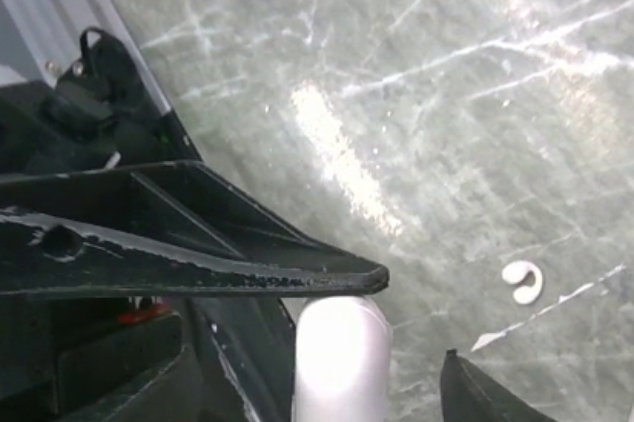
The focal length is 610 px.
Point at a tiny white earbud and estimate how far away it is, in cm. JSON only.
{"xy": [516, 272], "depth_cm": 38.3}
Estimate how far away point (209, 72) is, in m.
0.457
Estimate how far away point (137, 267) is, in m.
0.146
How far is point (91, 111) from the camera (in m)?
0.363
